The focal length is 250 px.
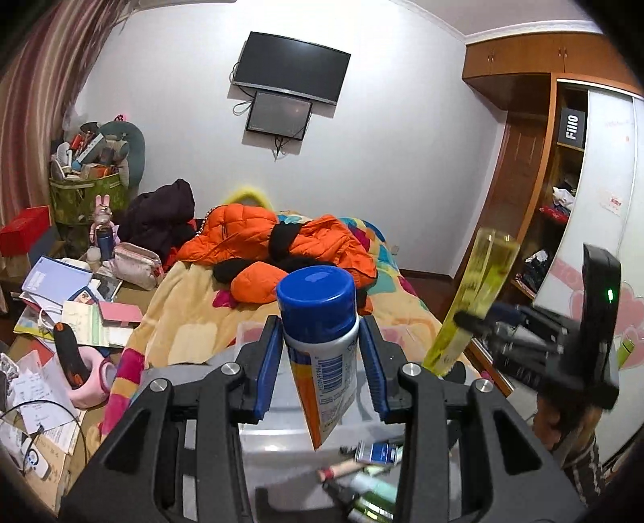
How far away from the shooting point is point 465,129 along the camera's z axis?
176.8 centimetres

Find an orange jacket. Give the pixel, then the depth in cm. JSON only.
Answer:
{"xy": [282, 246], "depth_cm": 76.7}

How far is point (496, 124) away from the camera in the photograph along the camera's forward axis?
5.841 feet

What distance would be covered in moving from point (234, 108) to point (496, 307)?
1787 mm

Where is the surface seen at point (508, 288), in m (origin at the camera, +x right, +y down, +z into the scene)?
(1.235, 0.190, 1.297)

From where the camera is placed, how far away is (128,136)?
115.2cm

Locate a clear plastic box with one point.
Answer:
(290,439)

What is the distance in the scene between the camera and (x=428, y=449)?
0.045 m

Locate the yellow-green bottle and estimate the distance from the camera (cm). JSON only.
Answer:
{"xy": [475, 306], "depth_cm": 18.7}

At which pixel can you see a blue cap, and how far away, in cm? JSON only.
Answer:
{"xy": [316, 305], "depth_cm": 9.7}

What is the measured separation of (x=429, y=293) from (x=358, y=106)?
1.771 m

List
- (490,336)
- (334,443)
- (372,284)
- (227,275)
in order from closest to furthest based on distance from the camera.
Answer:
1. (490,336)
2. (334,443)
3. (227,275)
4. (372,284)

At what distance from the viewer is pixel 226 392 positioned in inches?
2.64

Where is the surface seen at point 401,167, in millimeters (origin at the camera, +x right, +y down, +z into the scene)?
(649, -754, 1857)

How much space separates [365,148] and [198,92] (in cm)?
131.1

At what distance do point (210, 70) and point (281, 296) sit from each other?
1.874 m

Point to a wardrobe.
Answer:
(564, 201)

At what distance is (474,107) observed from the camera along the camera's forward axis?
5.492 feet

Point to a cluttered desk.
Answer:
(73, 322)

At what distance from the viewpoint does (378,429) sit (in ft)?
0.711

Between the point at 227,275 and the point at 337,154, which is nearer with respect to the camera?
the point at 227,275

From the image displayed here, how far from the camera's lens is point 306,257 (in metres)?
0.714

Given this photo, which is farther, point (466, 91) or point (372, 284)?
point (466, 91)
